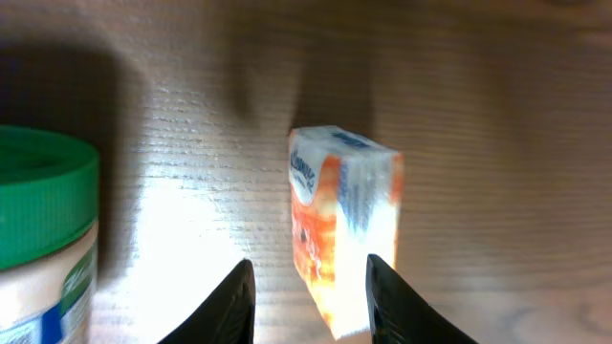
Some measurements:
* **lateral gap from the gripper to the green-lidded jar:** left by 8.1 centimeters
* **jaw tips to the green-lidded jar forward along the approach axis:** 1.8 centimeters
